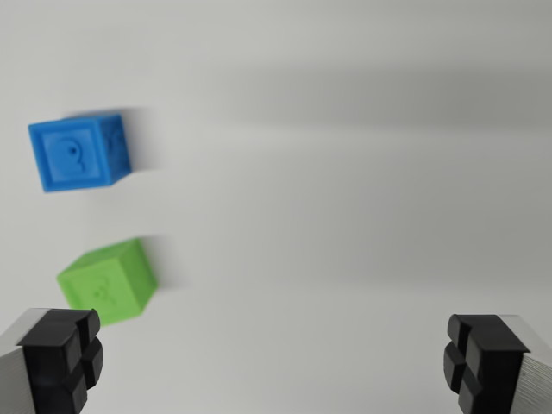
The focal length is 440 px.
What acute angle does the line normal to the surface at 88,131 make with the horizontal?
~85°
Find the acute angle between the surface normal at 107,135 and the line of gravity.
~90°
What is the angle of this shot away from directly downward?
~15°
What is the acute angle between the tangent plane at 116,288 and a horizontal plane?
~2°
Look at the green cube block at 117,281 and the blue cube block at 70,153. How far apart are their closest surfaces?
~6.0 cm
